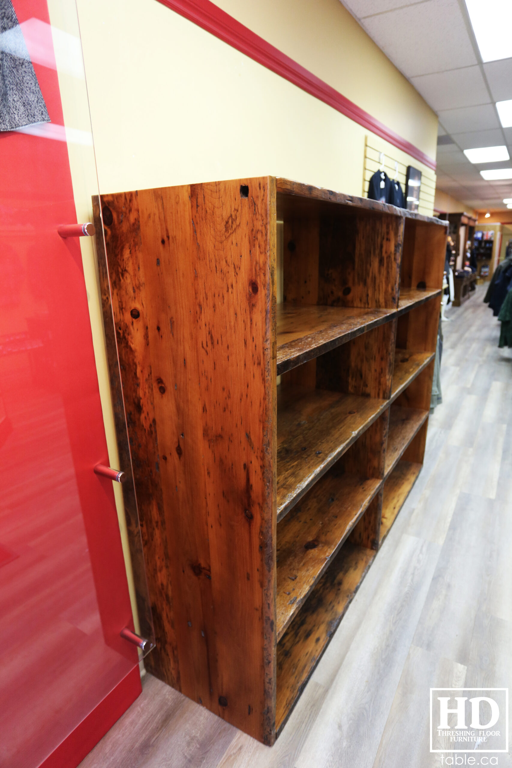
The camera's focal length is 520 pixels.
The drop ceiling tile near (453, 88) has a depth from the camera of 411.3 cm.
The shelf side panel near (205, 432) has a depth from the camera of 165.8 cm.
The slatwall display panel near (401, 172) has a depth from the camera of 402.3 cm.
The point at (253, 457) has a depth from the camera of 157.0 cm.
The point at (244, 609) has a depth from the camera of 172.2 cm.
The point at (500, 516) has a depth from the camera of 302.7 cm.
